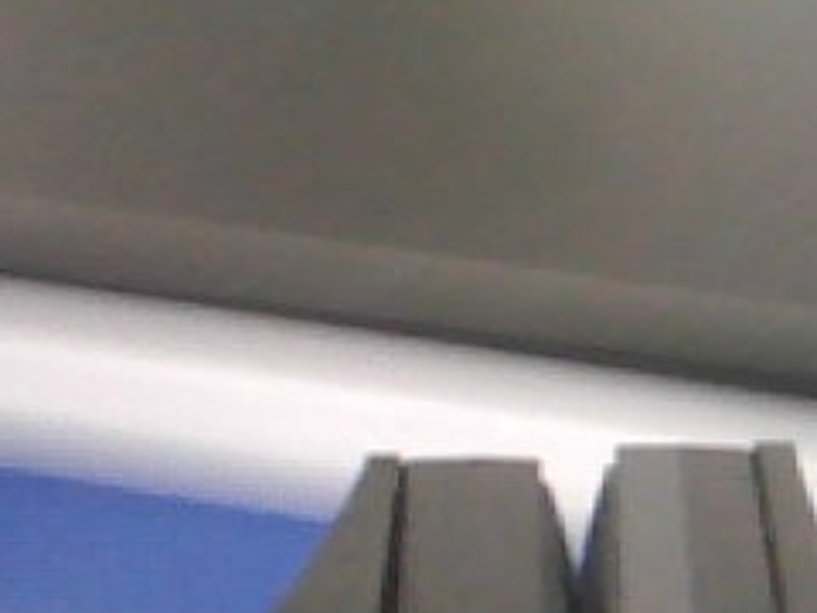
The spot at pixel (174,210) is 0mm above the tabletop.
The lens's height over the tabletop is 215mm.
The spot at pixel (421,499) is 132mm above the tabletop.
